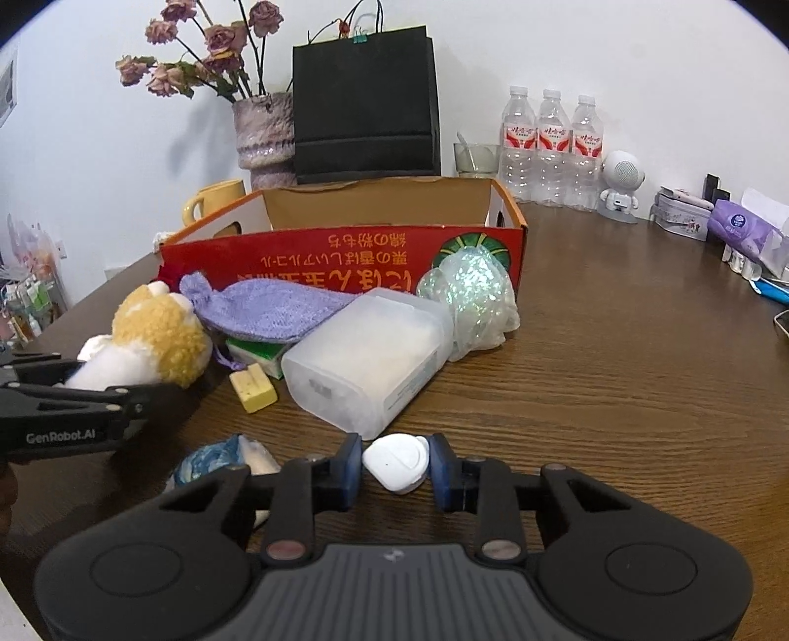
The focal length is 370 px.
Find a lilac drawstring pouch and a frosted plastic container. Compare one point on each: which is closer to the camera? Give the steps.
Lilac drawstring pouch: at (261, 310), depth ≈ 21.9 cm
Frosted plastic container: at (363, 366), depth ≈ 17.9 cm
Compare the depths: 17.9 < 21.9
Closer to the camera: frosted plastic container
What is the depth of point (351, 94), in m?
0.512
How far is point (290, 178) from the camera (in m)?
0.659
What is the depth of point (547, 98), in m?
0.500
